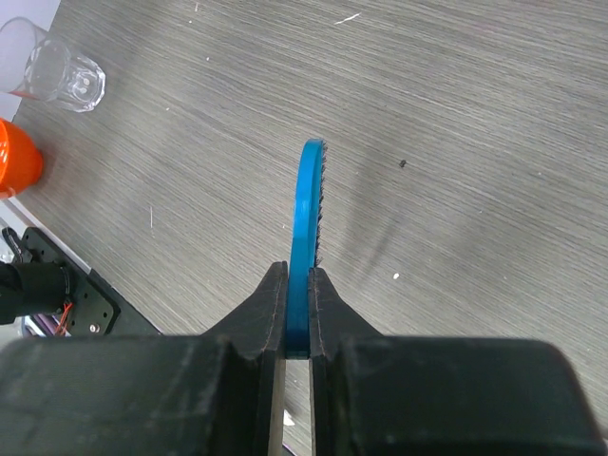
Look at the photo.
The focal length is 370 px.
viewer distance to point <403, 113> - 31.6 cm.
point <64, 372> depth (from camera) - 3.2 cm.
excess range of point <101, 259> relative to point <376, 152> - 12.7 cm.
